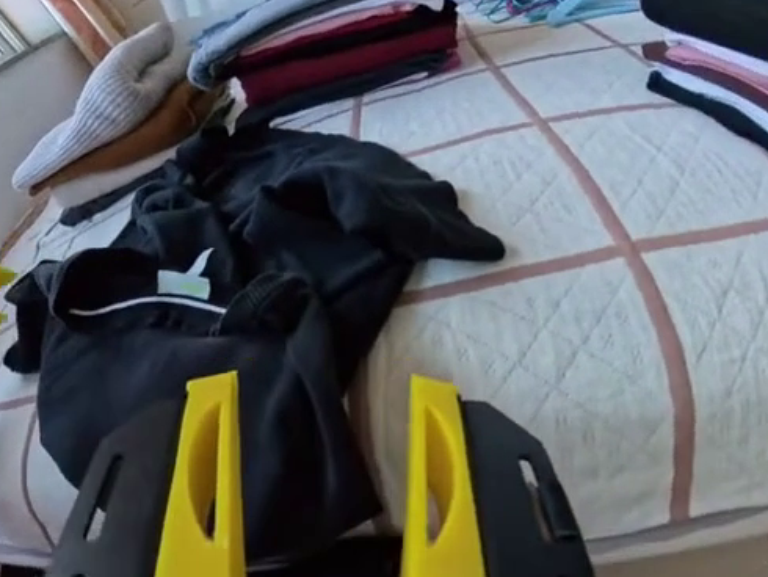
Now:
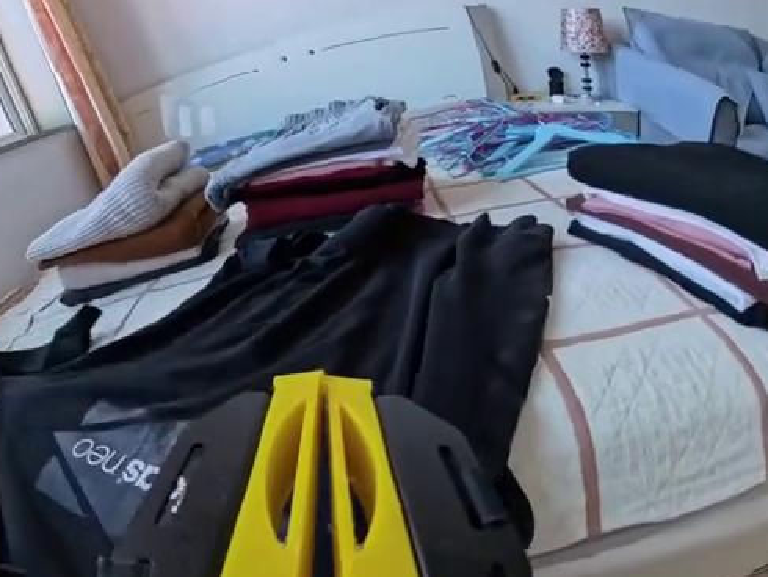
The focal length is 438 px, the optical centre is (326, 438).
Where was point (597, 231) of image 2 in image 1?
[688, 88]
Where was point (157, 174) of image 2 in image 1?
[134, 66]
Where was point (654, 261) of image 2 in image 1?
[766, 136]
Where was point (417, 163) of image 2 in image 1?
[444, 6]
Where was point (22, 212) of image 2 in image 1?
[23, 132]
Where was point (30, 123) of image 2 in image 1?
[18, 41]
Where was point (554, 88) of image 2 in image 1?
out of view
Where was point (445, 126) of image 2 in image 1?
out of view
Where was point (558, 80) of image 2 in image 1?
out of view
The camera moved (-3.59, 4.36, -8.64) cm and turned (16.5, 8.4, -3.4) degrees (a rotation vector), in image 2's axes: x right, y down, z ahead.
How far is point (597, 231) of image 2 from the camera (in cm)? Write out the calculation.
In image 1: (688, 88)
Lens distortion: too large to triangulate
Depth by eye ≈ 43.3 cm
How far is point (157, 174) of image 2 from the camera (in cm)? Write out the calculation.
In image 1: (134, 66)
Lens distortion: too large to triangulate
Depth by eye ≈ 65.7 cm
